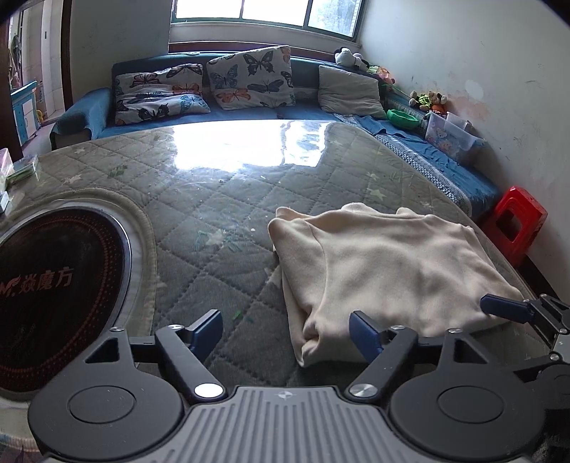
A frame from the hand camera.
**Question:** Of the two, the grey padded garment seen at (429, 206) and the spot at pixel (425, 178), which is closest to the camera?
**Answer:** grey padded garment not visible

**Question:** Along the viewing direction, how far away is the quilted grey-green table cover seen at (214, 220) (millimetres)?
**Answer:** 267

